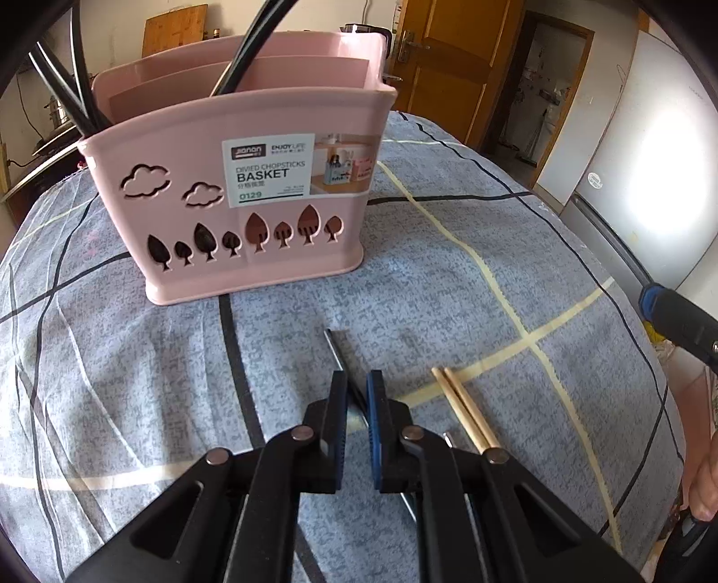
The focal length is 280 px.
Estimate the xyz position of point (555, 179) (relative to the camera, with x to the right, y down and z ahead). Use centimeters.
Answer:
(195.7, -126.4, 195.1)

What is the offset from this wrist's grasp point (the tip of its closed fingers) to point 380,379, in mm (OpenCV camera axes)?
(11, -5, -18)

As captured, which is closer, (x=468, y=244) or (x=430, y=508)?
(x=430, y=508)

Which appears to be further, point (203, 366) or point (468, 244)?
point (468, 244)

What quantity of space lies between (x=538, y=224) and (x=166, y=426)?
0.364 metres

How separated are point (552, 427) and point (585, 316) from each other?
0.120 metres

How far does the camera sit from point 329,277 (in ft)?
0.539

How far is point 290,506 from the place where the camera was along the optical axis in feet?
0.168

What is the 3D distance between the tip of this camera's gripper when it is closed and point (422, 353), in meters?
0.040

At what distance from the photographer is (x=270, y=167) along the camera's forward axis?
0.104 meters

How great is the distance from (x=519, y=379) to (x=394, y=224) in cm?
14.2

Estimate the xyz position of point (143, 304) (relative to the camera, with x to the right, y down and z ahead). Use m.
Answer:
(-0.131, -0.002, 0.135)

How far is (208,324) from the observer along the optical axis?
134 mm

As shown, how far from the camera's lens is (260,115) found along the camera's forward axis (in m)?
0.082

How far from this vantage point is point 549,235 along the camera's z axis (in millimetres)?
240

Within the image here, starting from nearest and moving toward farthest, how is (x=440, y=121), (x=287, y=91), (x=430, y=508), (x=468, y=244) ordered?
(x=430, y=508) < (x=287, y=91) < (x=468, y=244) < (x=440, y=121)

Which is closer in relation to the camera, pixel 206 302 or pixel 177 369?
pixel 177 369

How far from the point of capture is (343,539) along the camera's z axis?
0.085 m

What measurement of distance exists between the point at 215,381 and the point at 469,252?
191mm

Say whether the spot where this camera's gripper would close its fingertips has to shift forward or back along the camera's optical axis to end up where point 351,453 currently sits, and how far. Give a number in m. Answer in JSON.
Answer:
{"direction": "back", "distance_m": 0.022}

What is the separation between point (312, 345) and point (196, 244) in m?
0.082

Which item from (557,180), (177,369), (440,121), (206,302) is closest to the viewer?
(177,369)

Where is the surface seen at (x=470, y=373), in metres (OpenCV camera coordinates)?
(0.063, 0.035, 0.138)

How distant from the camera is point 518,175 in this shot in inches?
94.50

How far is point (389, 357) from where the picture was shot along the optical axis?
14.0cm

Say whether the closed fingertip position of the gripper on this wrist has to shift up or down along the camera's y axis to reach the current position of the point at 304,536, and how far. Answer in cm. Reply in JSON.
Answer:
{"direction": "down", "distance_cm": 5.9}
